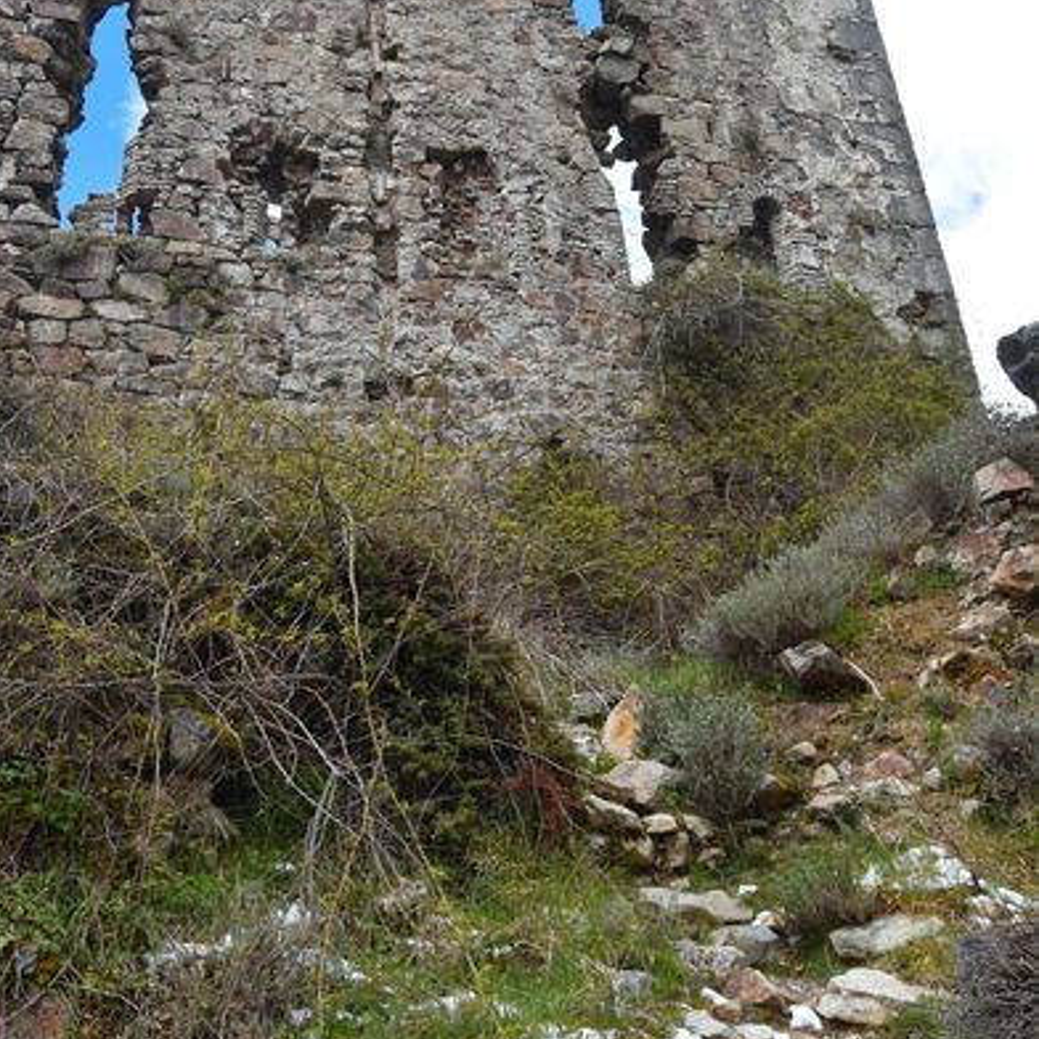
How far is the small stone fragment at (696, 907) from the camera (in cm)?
410.0
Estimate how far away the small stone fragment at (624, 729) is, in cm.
522.7
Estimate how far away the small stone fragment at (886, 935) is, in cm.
380.5
